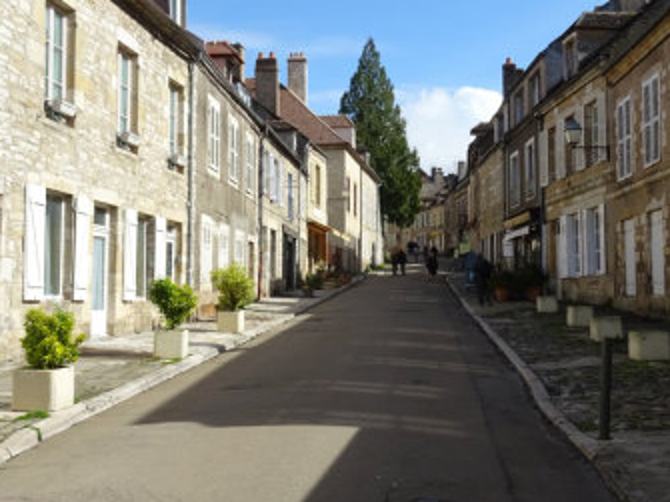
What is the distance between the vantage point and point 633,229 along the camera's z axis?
753 inches

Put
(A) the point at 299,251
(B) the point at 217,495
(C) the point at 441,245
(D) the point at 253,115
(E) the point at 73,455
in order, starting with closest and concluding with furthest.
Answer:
(B) the point at 217,495 < (E) the point at 73,455 < (D) the point at 253,115 < (A) the point at 299,251 < (C) the point at 441,245

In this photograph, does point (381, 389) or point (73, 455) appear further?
point (381, 389)

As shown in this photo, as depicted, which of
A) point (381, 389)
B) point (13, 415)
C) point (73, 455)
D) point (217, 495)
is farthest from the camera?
point (381, 389)

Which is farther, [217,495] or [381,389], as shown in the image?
[381,389]

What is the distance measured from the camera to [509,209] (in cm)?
3308

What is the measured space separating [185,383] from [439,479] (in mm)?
5314

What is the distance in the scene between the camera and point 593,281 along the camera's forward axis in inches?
870

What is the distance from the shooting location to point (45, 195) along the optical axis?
12193mm

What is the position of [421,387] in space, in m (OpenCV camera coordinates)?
(0.97, 1.54, 9.69)

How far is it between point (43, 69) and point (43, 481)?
8011 millimetres

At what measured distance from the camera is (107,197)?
46.6ft

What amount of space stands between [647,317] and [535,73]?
1269 centimetres

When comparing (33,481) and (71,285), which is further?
(71,285)

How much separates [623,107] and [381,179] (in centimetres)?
3721

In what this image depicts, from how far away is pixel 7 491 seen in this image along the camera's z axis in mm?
5566

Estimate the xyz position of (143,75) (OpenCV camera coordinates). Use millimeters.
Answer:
(-3568, -3270, 15890)

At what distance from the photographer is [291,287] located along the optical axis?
32025 millimetres

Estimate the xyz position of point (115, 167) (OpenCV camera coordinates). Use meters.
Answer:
(-3.75, -1.43, 14.59)

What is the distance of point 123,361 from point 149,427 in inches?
172

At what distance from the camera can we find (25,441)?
689 cm

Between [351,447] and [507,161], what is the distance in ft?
92.2

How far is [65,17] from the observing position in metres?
13.3
